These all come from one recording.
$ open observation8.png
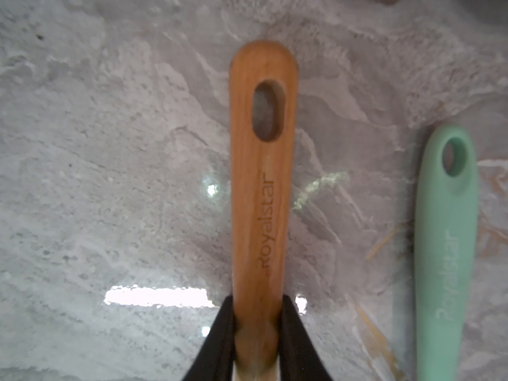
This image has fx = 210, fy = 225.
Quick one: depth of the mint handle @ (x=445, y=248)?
8 centimetres.

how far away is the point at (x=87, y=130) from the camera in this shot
8 centimetres.

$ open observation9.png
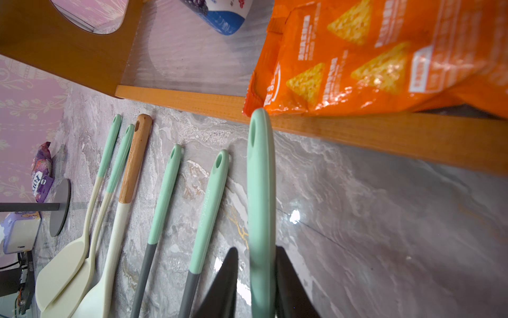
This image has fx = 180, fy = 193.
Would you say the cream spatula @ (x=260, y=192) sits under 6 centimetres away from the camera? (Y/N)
N.

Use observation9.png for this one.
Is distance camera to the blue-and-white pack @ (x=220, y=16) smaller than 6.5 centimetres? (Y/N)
N.

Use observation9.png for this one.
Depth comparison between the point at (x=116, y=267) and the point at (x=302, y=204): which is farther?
The point at (x=116, y=267).

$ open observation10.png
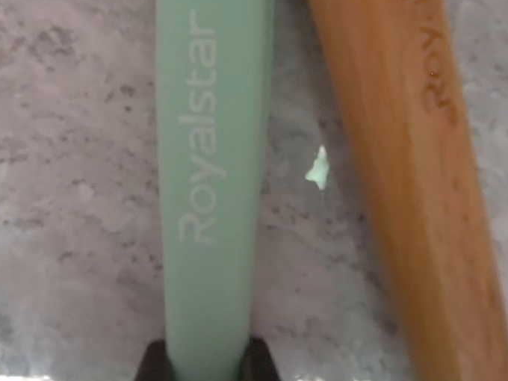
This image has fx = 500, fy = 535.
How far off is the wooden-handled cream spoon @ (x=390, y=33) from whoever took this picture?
7 centimetres.

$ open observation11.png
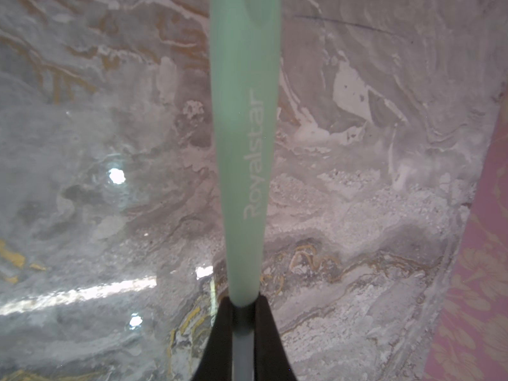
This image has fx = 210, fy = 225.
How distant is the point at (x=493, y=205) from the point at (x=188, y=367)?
29 centimetres.

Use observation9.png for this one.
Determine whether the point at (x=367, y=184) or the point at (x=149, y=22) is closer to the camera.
The point at (x=367, y=184).

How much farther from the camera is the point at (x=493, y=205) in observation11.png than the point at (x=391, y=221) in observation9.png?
11 centimetres.

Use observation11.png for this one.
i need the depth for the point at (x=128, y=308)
11 centimetres.

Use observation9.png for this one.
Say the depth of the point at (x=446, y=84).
7 centimetres.

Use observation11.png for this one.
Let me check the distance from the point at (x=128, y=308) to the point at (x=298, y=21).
16 centimetres.

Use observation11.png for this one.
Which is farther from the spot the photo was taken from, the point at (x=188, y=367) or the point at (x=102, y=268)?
The point at (x=188, y=367).

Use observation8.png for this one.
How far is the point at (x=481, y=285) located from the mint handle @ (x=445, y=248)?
4 centimetres.

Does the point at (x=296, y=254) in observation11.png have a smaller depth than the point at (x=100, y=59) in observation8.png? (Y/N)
N.

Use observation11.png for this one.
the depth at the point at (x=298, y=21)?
11 centimetres.

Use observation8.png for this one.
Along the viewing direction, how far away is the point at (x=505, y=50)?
8 centimetres.

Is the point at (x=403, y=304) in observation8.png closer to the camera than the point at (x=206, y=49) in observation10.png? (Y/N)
N.

